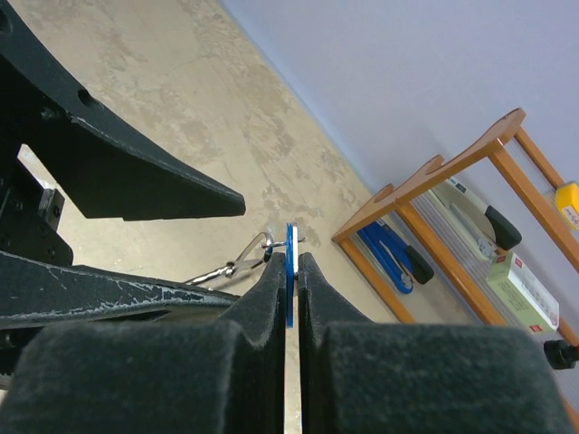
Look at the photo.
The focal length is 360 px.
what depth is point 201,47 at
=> 61.8 cm
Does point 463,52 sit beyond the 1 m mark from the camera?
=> No
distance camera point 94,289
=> 10.2 cm
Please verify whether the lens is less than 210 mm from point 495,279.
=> No
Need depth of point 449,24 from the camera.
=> 51.3 cm
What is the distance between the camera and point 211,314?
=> 13.7 cm
